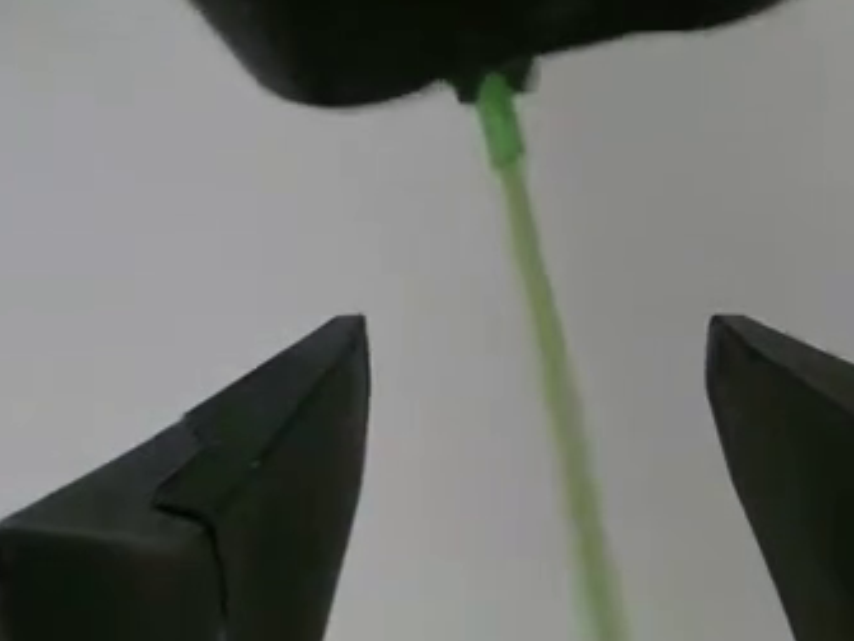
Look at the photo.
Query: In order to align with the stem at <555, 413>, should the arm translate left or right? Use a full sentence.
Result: The side of the gripper that the stem at <555, 413> is on is the right.
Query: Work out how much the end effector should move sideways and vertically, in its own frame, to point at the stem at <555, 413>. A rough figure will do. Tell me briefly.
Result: It's 2 cm to the right and 12 cm down.
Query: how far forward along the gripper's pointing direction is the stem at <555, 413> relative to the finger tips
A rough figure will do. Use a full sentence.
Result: Along the tool axis, the stem at <555, 413> sits beyond the tool tip by 16 cm.
